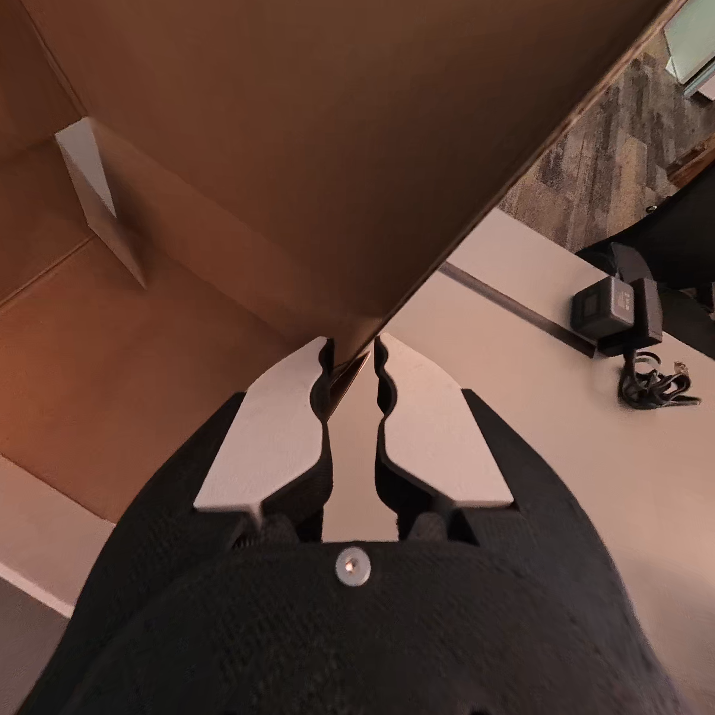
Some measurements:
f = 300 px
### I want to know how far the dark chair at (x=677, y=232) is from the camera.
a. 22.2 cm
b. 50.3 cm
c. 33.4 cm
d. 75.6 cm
d. 75.6 cm

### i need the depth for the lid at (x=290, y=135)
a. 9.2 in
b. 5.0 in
b. 5.0 in

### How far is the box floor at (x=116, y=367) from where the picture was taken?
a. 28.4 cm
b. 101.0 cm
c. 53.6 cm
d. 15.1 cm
a. 28.4 cm

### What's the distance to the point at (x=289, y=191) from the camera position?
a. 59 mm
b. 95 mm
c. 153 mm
c. 153 mm

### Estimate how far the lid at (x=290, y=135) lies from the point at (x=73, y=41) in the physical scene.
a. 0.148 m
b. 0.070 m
a. 0.148 m

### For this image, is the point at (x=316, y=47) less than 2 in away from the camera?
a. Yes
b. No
b. No

